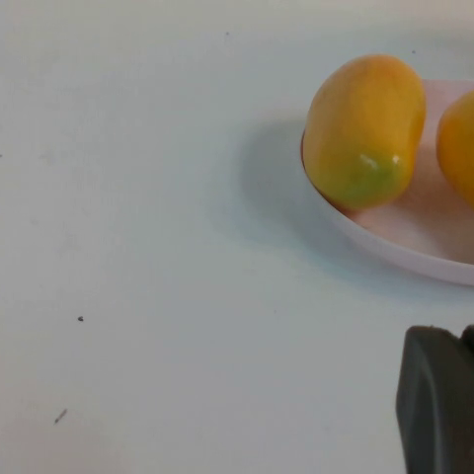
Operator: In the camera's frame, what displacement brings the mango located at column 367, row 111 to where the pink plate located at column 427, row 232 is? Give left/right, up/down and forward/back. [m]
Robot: 0.038 m to the right, 0.059 m down, 0.026 m forward
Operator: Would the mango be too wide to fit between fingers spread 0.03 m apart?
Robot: yes
